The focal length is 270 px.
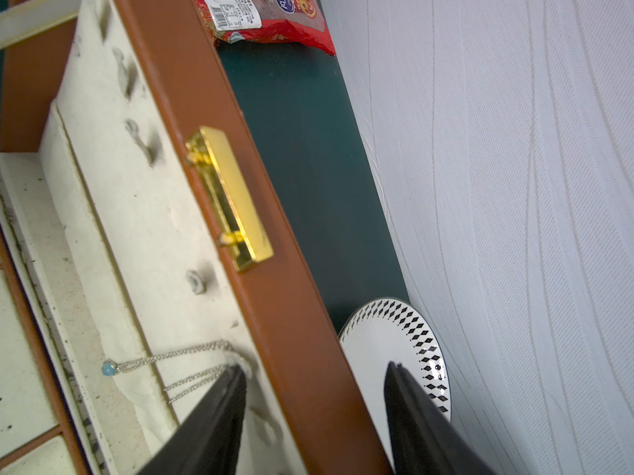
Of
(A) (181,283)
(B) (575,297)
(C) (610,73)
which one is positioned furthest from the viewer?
(B) (575,297)

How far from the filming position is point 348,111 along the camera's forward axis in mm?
506

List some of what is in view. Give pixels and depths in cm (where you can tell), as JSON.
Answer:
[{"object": "jewelry box", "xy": [189, 82], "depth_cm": 7.1}, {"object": "jewelry chain", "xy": [175, 355]}]

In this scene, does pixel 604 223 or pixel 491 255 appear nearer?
pixel 604 223

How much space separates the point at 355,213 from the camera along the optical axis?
0.440 metres

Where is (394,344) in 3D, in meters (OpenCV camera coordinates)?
(0.113, 0.146, 0.396)

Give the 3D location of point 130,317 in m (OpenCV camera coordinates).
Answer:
(-0.097, 0.039, 0.138)

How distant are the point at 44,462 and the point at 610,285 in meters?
0.480

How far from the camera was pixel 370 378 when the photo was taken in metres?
0.360

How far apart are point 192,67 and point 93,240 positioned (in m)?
0.123

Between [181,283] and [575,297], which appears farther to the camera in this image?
[575,297]

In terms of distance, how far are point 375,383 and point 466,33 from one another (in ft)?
1.459

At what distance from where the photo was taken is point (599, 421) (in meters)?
0.310

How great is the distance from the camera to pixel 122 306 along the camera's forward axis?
0.457 feet

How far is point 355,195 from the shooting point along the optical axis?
0.453m

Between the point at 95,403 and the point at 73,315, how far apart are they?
51 millimetres

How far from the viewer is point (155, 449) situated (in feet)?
0.542

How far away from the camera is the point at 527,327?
1.149ft
